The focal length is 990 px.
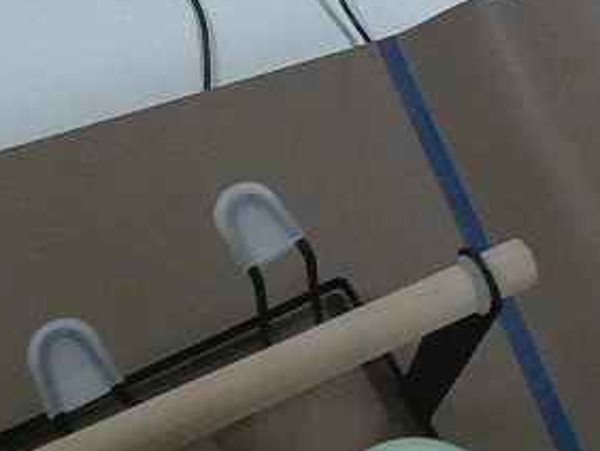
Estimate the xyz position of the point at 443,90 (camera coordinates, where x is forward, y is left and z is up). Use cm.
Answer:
(49.0, -7.1, 6.6)

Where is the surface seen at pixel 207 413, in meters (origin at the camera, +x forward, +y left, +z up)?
(0.247, 0.023, -0.047)

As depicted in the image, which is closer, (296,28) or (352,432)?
(352,432)

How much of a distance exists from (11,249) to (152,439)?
23.7 cm

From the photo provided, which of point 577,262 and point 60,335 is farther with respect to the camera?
point 577,262

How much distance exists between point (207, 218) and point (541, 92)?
0.176 m

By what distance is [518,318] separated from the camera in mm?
446

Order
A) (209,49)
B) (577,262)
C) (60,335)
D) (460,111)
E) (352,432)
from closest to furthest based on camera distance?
(60,335)
(352,432)
(577,262)
(460,111)
(209,49)

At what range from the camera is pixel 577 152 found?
47.9cm

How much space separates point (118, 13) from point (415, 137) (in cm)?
24.1

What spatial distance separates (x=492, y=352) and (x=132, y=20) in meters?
0.324

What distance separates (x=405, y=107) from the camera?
48.7 centimetres

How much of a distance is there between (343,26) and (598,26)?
0.177 meters

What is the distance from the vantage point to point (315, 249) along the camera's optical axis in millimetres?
459

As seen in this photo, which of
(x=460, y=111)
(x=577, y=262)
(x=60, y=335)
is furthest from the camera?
(x=460, y=111)

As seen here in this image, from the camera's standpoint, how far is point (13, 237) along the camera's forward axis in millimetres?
460

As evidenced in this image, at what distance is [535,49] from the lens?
0.499 m

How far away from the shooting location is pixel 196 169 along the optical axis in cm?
47.3

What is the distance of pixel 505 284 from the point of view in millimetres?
259

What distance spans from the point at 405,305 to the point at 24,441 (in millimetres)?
229

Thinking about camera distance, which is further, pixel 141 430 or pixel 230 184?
pixel 230 184

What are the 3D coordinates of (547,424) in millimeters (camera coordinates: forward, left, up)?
(426, -110, -88)

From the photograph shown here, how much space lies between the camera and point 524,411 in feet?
1.408
